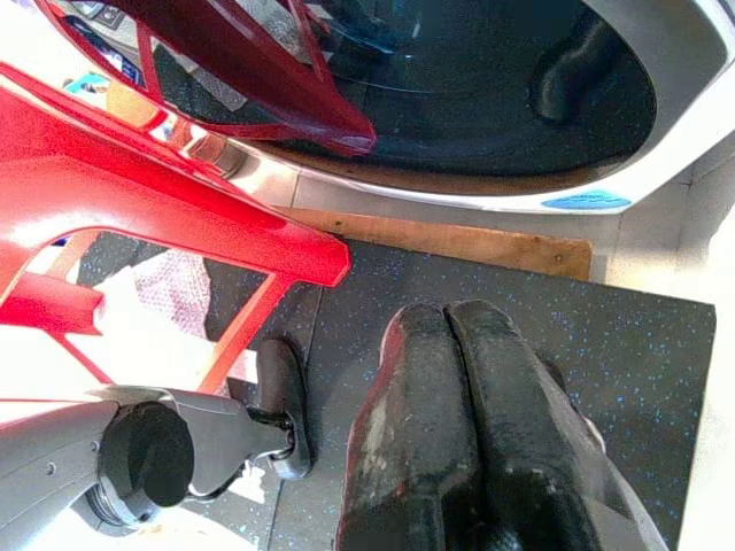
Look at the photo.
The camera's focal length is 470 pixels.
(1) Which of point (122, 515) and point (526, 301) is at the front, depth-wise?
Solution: point (122, 515)
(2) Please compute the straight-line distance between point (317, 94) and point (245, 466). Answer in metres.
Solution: approx. 0.417 metres
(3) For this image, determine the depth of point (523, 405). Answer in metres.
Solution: approx. 0.060 metres
